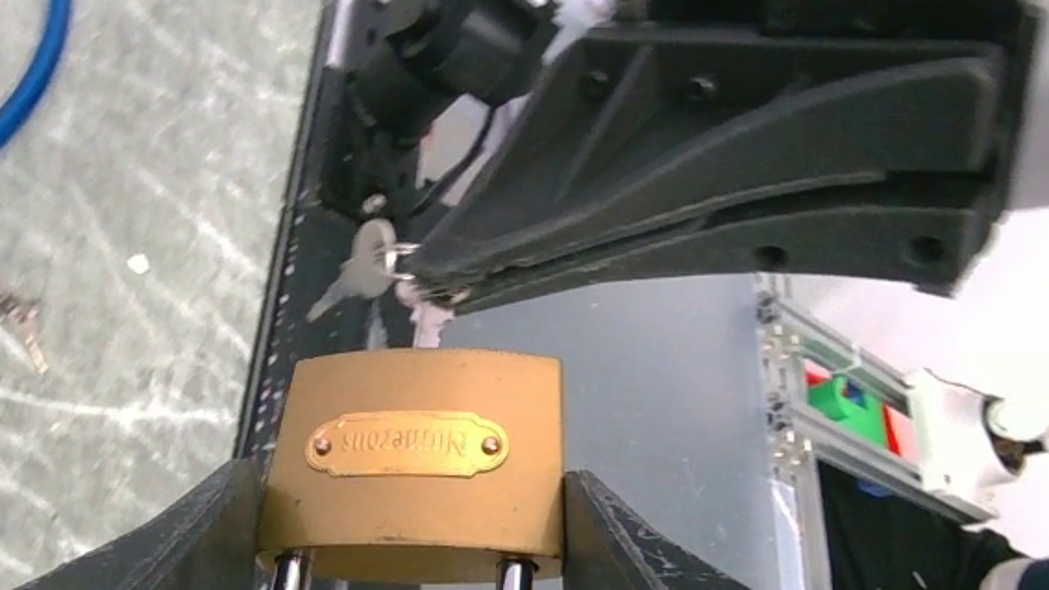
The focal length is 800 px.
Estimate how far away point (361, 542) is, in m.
0.14
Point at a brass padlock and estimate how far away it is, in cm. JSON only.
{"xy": [413, 492], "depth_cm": 14.5}
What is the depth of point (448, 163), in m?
0.60
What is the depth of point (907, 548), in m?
0.97
